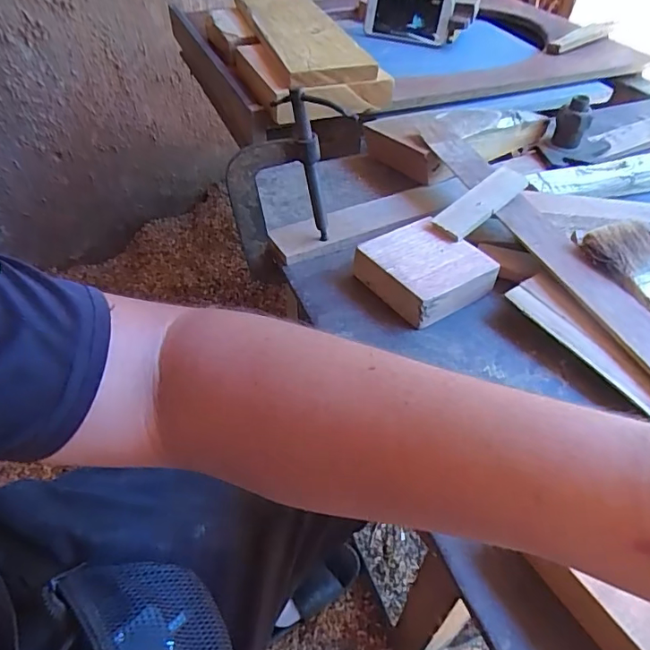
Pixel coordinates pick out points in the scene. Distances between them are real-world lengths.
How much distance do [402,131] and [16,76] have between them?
949 millimetres

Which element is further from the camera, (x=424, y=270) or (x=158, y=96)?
(x=158, y=96)

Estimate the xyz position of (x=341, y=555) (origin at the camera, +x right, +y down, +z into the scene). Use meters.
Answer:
(0.030, 0.420, 0.917)

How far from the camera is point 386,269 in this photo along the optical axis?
43.1 centimetres

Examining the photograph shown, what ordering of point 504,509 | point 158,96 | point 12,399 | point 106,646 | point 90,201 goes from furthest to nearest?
1. point 90,201
2. point 158,96
3. point 106,646
4. point 12,399
5. point 504,509

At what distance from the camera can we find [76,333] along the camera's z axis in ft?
0.78

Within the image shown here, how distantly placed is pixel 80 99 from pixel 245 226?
0.95 meters

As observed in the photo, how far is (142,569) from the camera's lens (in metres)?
0.40

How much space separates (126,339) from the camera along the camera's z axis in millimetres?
248

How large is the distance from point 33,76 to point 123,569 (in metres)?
1.11

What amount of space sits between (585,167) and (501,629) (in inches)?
19.53

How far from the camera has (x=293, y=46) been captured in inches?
26.25

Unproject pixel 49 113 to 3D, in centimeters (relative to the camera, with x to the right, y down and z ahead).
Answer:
(-62.8, -48.3, 114.9)

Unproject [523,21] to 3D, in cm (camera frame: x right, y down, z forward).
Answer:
(36.8, -56.4, 93.4)

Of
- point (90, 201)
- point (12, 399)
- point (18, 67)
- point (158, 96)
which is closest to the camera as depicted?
point (12, 399)

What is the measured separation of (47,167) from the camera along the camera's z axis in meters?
1.24

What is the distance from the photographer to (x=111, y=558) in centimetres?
40.3

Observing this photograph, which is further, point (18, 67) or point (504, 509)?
point (18, 67)

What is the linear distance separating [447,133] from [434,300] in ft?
0.80

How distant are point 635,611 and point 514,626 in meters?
0.06

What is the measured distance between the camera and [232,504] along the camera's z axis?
44.9 centimetres

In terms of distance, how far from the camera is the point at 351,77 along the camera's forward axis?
606mm

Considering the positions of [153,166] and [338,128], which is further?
[153,166]
